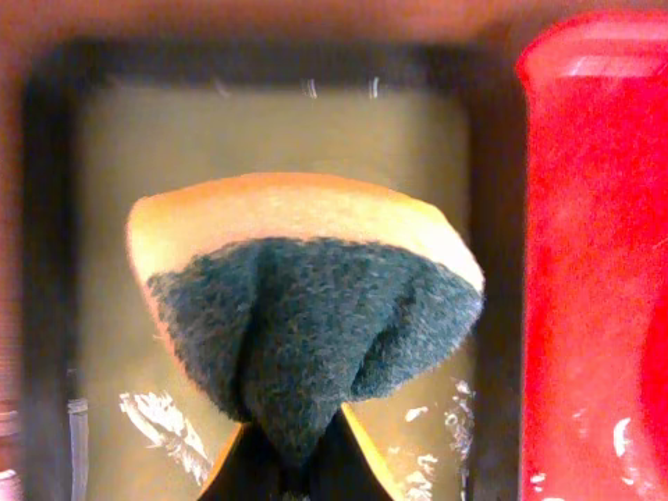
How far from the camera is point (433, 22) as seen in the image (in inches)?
8.26

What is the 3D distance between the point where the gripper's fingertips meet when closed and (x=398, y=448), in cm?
13.0

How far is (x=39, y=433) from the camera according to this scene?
16.6 centimetres

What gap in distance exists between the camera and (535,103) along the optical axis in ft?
0.691

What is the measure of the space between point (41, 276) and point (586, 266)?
235 mm

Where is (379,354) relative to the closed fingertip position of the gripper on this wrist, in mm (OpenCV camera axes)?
(16, -16, -14)

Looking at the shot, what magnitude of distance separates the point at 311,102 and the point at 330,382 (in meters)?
0.152

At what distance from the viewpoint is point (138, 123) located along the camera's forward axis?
0.628 feet

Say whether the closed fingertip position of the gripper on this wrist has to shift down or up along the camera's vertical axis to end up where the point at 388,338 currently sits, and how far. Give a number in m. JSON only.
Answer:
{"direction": "up", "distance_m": 0.019}

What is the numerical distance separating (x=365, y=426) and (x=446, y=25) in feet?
0.611

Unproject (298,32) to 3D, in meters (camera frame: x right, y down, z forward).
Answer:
(-0.016, -0.099, 0.204)

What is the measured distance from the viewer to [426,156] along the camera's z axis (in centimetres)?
20.4

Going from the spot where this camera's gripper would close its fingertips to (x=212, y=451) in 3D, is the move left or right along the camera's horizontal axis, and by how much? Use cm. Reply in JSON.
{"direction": "left", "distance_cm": 4.7}

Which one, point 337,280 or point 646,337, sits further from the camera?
point 646,337

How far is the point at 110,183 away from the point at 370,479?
17.7 cm

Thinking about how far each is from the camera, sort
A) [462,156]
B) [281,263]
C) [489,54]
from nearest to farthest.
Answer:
[281,263] → [489,54] → [462,156]

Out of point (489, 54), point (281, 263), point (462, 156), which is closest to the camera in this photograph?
point (281, 263)

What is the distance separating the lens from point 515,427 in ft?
0.588

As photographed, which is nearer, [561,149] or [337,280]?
[337,280]

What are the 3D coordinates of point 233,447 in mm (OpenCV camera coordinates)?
(-15, 30, 67)

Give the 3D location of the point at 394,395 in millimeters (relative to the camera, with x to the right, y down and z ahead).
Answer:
(27, 65, 205)

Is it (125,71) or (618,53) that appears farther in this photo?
(618,53)

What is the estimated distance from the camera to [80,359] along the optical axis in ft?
0.624

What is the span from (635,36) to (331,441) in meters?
0.226

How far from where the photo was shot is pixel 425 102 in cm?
20.3

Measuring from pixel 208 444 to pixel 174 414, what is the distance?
0.020 metres

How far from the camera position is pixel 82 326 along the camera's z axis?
0.190 metres
